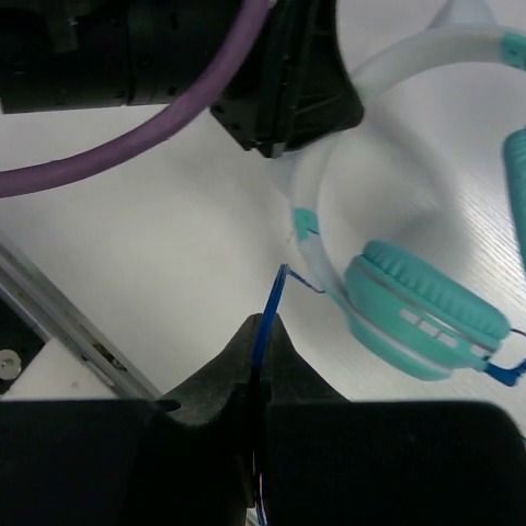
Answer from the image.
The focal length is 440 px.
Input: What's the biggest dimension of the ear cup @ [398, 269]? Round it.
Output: 3 inches
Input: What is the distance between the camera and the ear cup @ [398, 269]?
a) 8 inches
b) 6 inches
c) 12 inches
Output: a) 8 inches
